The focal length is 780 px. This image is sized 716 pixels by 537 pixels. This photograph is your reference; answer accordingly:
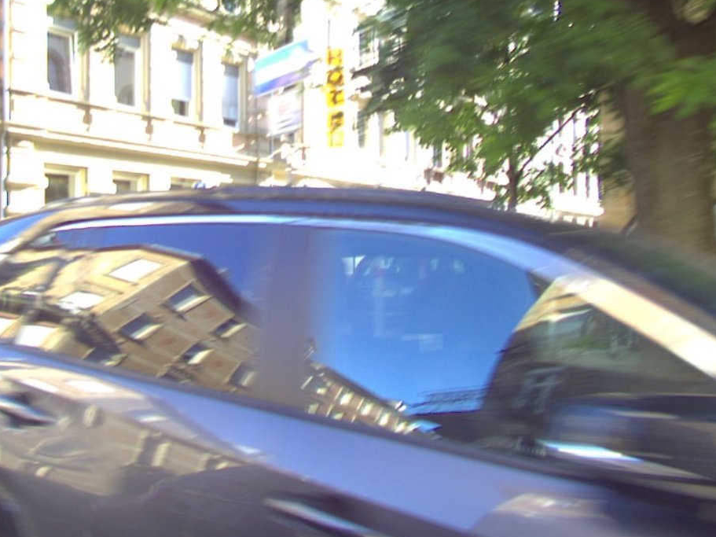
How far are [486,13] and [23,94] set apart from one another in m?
15.5

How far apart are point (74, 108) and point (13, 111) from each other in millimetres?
1924

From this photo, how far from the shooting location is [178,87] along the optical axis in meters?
21.9

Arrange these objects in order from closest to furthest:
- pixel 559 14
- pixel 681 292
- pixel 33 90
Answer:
pixel 681 292
pixel 559 14
pixel 33 90

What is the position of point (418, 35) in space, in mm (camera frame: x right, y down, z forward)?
(280, -1118, 3974)

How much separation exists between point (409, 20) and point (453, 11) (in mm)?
368

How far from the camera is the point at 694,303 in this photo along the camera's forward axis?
2.11 m

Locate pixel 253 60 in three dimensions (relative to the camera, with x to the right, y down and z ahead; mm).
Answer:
(-807, -1564, 5963)

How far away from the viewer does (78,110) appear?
18339 mm

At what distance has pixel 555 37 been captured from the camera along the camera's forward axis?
4.72 meters

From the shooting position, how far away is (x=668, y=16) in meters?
4.75

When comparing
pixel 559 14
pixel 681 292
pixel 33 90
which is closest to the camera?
pixel 681 292

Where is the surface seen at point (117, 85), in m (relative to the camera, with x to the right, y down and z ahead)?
(-6.90, -5.15, 21.61)

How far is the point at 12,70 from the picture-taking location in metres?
16.6

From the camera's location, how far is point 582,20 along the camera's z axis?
4749mm

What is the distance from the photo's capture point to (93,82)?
61.4 ft

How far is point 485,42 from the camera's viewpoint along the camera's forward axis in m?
3.84

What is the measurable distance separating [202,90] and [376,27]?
63.0 ft

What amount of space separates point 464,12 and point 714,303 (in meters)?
2.02

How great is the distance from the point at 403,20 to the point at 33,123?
587 inches

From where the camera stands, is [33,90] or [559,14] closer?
[559,14]
